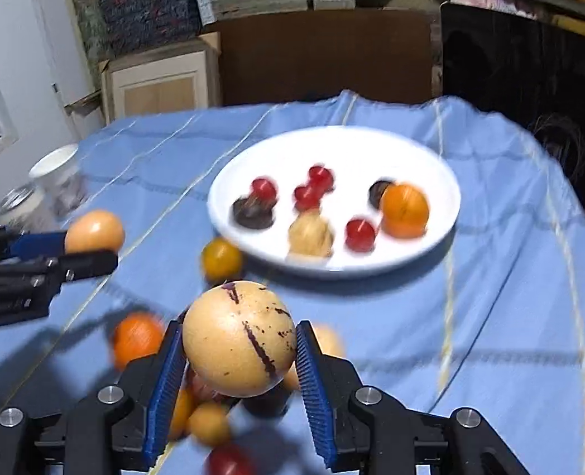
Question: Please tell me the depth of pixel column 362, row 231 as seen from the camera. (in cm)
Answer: 29.1

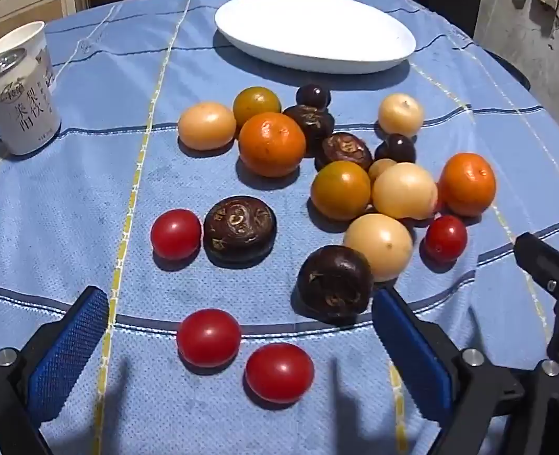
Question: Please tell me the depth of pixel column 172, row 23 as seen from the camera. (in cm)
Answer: 39.8

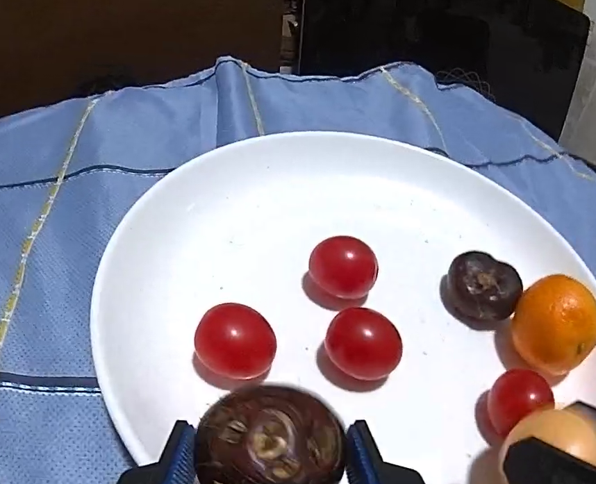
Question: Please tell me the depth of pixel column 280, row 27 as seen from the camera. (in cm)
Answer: 103.0

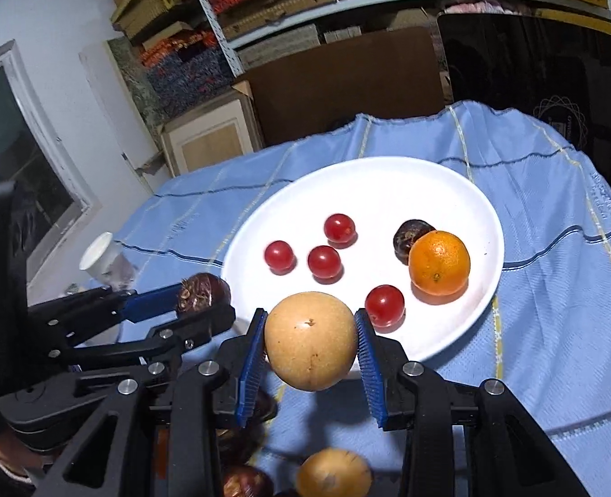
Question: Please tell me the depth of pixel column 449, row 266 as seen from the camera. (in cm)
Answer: 16.9

